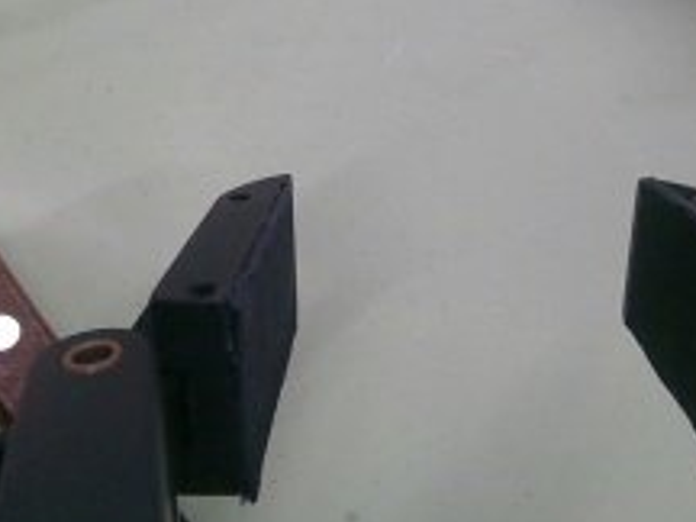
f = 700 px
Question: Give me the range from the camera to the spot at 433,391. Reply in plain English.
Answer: It's about 0.149 m away.

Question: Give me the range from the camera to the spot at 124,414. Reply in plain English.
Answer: It's about 0.064 m away.

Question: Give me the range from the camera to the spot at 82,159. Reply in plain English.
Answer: It's about 0.142 m away.

